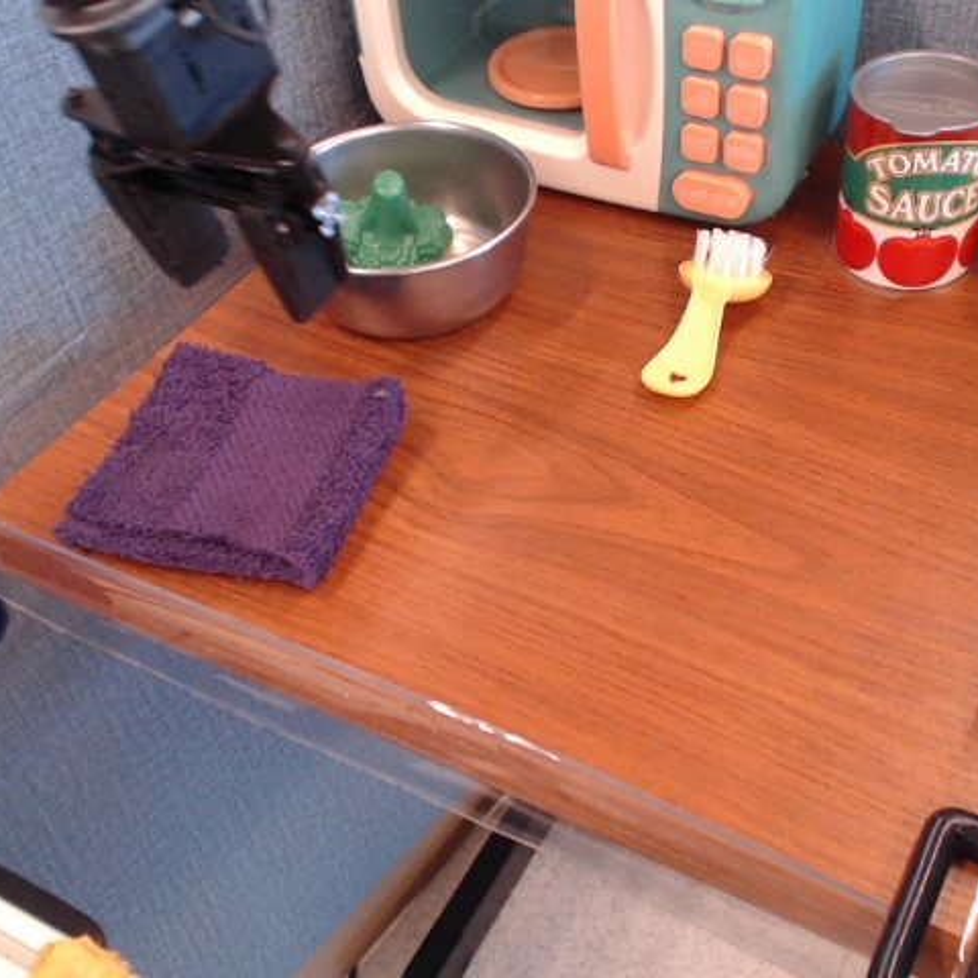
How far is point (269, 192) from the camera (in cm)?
38.1
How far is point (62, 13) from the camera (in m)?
0.346
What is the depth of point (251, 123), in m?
0.383
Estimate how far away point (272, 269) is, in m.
0.398
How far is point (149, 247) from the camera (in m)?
0.432
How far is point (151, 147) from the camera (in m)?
0.383
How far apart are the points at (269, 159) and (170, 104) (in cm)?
3.3
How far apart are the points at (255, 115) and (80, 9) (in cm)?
5.6
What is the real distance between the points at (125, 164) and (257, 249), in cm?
6.3
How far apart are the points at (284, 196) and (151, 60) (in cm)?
5.2
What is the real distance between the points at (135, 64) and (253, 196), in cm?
4.9
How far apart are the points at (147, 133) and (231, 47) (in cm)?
3.7
